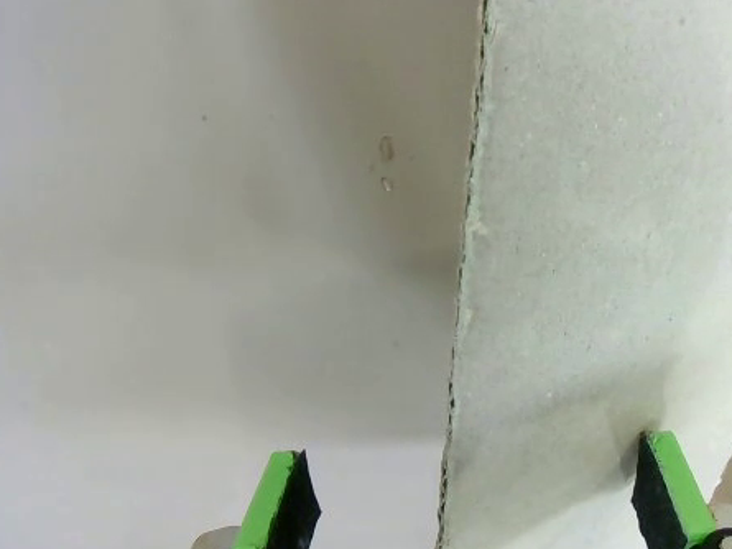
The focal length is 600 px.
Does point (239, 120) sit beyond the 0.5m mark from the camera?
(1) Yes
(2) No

2

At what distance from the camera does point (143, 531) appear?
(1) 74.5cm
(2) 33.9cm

2

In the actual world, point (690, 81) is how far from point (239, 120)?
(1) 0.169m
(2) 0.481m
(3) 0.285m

1

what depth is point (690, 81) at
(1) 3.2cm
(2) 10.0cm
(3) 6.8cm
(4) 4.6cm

2

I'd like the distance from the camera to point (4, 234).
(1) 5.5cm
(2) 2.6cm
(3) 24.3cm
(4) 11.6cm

3

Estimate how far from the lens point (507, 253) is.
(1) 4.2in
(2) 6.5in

1

